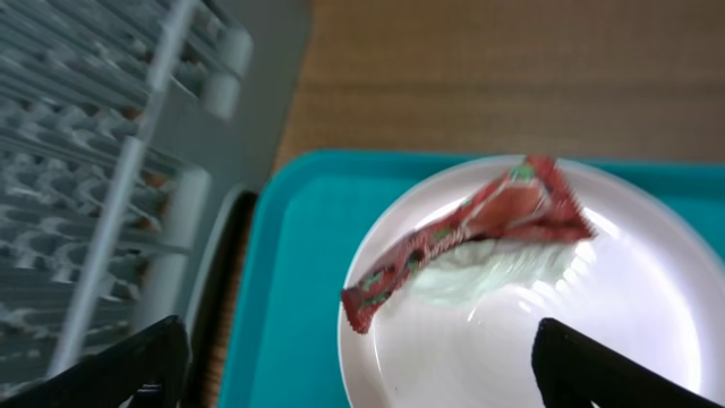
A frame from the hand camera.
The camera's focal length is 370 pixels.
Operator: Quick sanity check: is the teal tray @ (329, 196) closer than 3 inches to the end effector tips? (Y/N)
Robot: N
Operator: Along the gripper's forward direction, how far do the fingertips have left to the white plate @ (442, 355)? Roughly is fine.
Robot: Around 3 inches
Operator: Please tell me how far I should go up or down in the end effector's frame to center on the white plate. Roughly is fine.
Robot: Down: 4 inches
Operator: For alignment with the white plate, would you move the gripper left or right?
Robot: Right
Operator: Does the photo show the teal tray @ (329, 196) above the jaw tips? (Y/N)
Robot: Y
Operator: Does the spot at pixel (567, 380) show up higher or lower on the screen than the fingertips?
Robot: Lower
